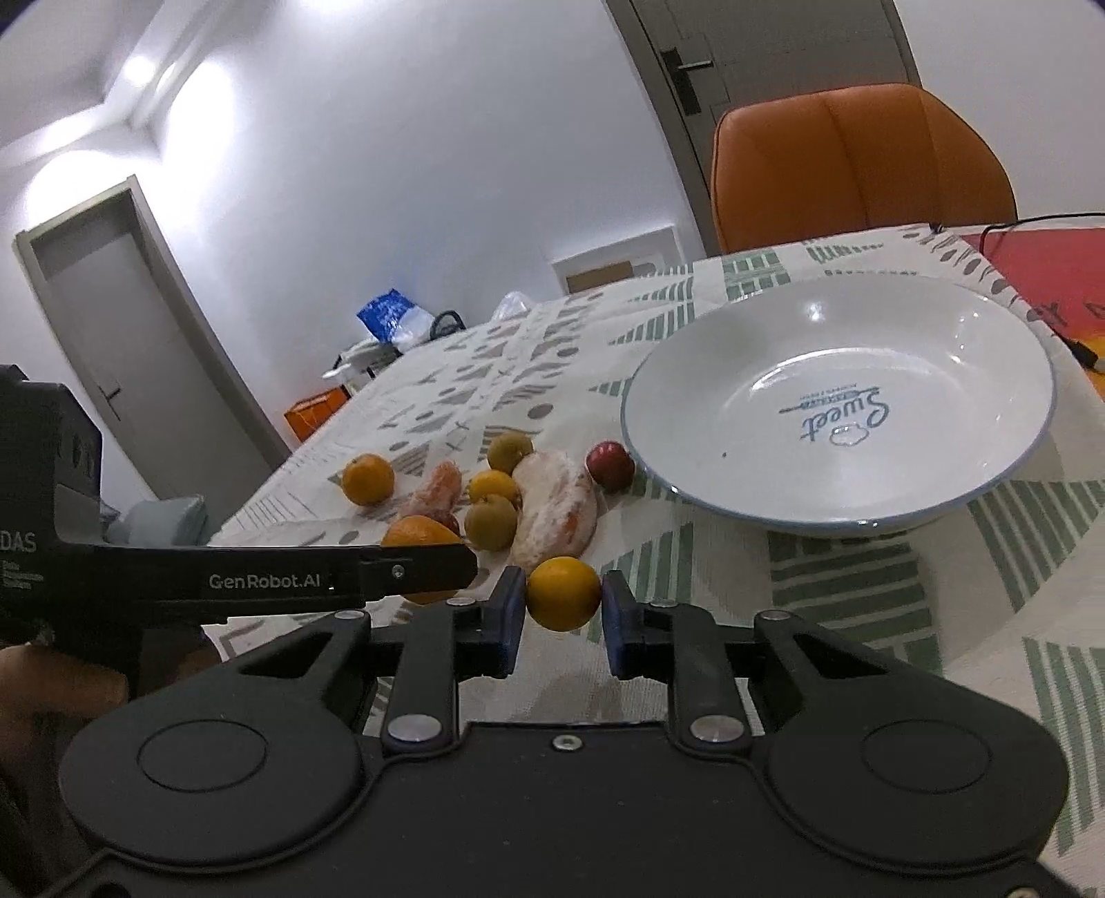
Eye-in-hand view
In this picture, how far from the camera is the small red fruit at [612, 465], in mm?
249
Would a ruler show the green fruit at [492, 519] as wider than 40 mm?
no
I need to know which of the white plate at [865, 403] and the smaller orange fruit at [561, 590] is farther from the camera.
white plate
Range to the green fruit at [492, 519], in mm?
249
